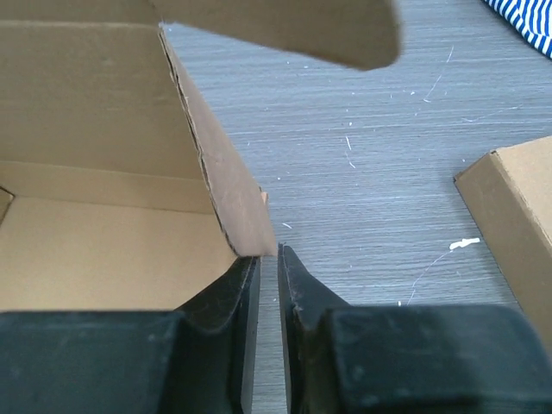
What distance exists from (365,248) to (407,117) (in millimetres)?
162

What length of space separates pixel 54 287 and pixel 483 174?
397mm

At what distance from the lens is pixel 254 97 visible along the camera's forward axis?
1.244 ft

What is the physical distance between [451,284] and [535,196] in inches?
3.93

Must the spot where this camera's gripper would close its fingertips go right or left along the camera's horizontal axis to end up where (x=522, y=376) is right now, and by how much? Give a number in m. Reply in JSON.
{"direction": "right", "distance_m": 0.025}

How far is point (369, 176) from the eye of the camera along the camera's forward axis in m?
0.347

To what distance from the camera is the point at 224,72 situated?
391 millimetres

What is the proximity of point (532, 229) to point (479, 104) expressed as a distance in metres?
0.179

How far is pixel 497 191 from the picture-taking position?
0.956 ft

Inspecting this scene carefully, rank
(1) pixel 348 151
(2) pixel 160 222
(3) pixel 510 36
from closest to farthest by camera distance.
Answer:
(2) pixel 160 222 → (1) pixel 348 151 → (3) pixel 510 36

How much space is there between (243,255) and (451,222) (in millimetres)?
274

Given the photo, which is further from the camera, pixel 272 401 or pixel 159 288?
pixel 159 288

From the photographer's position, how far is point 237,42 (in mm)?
408

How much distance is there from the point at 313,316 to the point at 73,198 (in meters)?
0.322

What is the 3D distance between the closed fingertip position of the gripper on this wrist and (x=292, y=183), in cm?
20.0

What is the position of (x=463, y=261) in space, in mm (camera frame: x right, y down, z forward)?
(180, 48, 316)

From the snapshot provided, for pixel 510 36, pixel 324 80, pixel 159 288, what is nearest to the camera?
pixel 159 288

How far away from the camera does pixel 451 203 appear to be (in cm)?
33.7

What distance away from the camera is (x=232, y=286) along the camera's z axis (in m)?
0.098

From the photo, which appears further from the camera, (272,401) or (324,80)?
(324,80)

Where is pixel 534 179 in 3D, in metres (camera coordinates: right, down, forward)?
(0.218, -0.026, 0.278)

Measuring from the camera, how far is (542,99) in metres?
0.386

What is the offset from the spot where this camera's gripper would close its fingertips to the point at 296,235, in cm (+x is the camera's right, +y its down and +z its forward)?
(2.6, 0.6, 17.3)

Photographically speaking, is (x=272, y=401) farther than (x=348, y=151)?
No

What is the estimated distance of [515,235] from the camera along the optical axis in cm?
28.6

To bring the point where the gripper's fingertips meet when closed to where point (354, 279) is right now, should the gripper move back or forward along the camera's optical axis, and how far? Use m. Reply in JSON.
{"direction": "forward", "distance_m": 0.159}

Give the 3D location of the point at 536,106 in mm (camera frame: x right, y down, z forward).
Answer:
(303, -119, 382)
